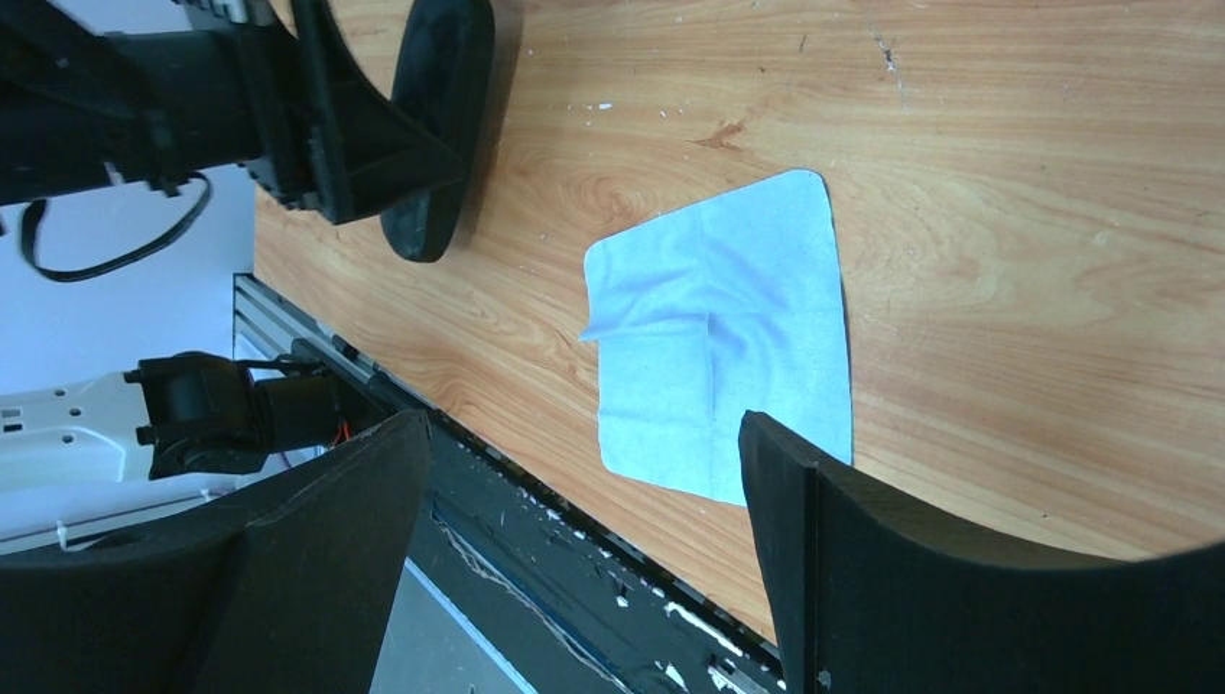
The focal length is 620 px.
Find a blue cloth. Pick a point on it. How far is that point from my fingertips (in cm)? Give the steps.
Where the fingertips would meet: at (581, 425), depth: about 14.9 cm
Blue cloth: at (723, 340), depth: about 27.0 cm
Forward = object depth - fingertip depth = 27.0 - 14.9 = 12.1 cm
Right of the fingertips: about 5.6 cm
Down from the fingertips: about -2.1 cm
Distance = sqrt(forward^2 + right^2 + down^2) = sqrt(12.1^2 + 5.6^2 + (-2.1)^2) = 13.5 cm
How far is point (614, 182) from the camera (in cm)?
30.9
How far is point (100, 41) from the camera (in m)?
0.233
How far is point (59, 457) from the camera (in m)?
0.385
